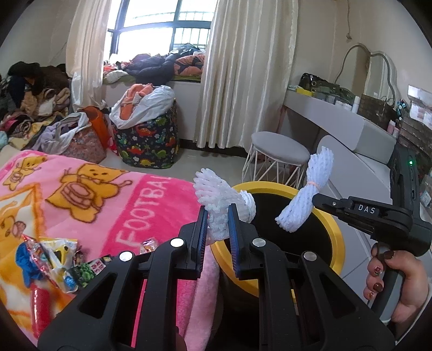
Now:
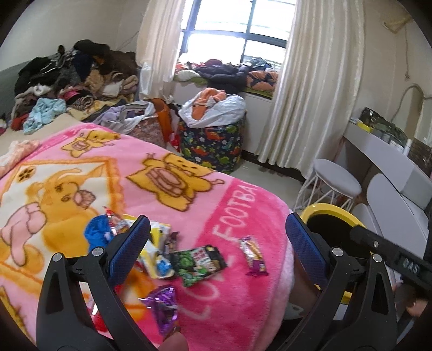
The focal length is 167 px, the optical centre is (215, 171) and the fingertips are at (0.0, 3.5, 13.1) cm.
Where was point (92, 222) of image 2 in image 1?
[18, 250]
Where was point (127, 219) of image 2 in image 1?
[42, 241]
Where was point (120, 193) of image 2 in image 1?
[42, 217]
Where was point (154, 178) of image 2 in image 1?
[67, 194]
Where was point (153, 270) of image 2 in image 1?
[62, 286]
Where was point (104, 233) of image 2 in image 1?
[29, 258]
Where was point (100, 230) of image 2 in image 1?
[25, 256]
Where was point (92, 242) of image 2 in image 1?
[23, 268]
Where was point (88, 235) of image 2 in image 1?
[18, 262]
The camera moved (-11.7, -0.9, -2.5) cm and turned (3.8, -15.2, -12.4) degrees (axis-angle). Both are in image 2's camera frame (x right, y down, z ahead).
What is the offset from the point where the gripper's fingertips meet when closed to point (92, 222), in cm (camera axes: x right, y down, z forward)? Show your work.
Match in image 1: (18, 250)
Lens distortion: too large to triangulate
Depth ≈ 18.1 cm
Right of the camera ≈ -17.6 cm
Down from the camera ≈ 7.2 cm
Offset = (right, down, depth) − fingertips = (-17.6, 7.2, 18.1) − (0.0, 3.5, 13.1) = (-17.6, 3.7, 5.0) cm
Between the fingers? no
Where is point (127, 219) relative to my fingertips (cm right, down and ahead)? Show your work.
Match in image 1: (42, 241)
Lens distortion: too large to triangulate
Depth ≈ 22.5 cm
Right of the camera ≈ -13.7 cm
Down from the camera ≈ 7.4 cm
Offset = (right, down, depth) − fingertips = (-13.7, 7.4, 22.5) − (0.0, 3.5, 13.1) = (-13.7, 3.9, 9.4) cm
Between the fingers? no
